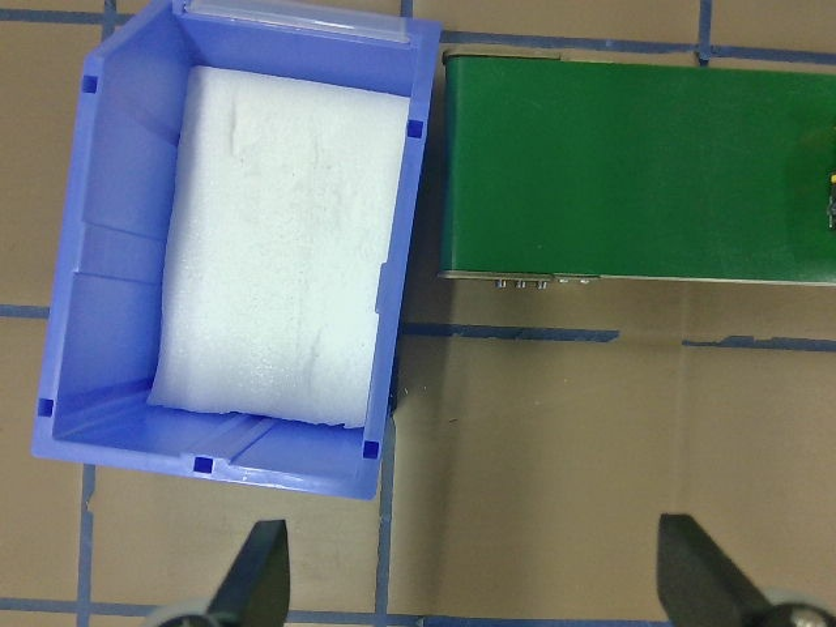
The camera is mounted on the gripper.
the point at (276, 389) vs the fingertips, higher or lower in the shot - Higher.
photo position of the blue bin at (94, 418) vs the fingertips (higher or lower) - Higher.
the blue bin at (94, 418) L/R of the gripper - Left.
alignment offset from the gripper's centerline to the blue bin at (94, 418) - Left: 22.5 centimetres and down: 3.5 centimetres.
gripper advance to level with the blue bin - 22.6 centimetres.
